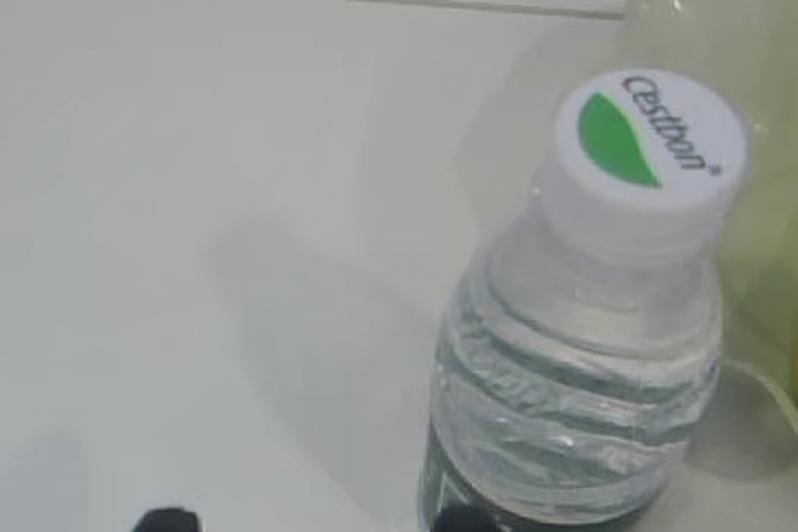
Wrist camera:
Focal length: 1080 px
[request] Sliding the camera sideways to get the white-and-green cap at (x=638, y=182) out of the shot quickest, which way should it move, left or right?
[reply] left
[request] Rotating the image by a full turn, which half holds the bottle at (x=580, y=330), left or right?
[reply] right
